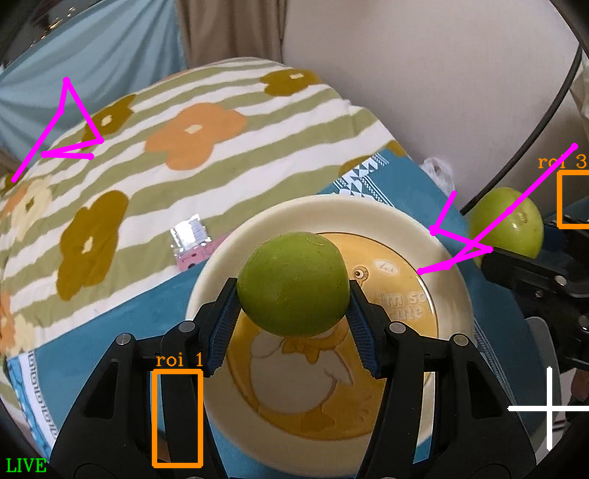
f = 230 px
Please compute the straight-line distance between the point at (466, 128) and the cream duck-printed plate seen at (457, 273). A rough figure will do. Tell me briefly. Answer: The distance is about 615 mm.
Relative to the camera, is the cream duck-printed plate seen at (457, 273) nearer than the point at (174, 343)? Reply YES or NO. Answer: NO
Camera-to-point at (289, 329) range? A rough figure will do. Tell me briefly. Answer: Approximately 90 mm.
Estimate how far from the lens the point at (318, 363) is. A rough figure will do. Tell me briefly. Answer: Looks like 133 mm.
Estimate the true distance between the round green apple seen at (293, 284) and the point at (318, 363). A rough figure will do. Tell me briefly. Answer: I'd say 85 mm.
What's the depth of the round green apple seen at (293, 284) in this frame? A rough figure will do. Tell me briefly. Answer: Roughly 89 mm.
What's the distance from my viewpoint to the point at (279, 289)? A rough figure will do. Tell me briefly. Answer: Depth: 88 mm.
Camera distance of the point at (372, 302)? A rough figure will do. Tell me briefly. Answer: 157 mm.
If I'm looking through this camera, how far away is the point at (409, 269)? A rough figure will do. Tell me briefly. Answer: It's about 169 mm away.
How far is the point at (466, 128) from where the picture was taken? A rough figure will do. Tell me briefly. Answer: Its depth is about 483 mm.
